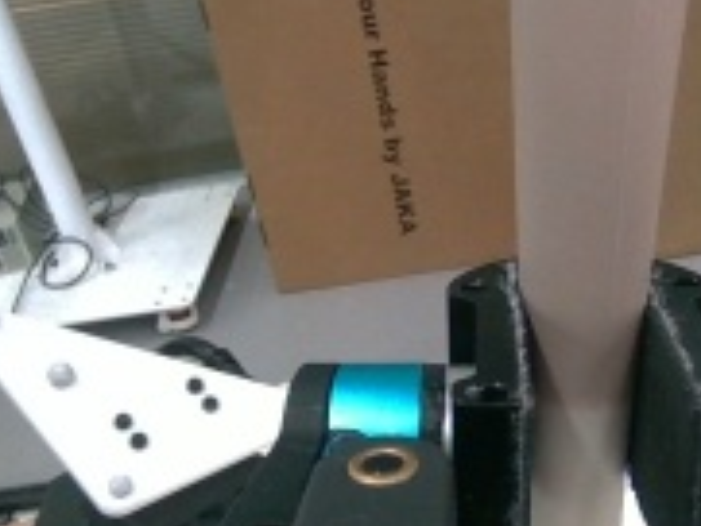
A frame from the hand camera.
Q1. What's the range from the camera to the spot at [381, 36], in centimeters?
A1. 174

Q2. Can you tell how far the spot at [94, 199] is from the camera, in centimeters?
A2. 258

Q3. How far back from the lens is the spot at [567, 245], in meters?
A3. 0.08

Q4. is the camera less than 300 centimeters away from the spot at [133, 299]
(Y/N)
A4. Y.

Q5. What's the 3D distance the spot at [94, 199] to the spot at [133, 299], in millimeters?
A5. 697

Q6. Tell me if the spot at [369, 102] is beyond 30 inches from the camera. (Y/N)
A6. Y.

